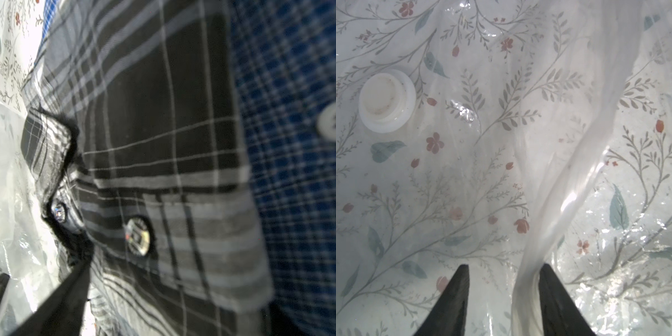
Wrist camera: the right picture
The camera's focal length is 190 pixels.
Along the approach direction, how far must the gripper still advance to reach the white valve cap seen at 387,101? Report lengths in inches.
4.4
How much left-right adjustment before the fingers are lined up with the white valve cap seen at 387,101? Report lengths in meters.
left by 0.102
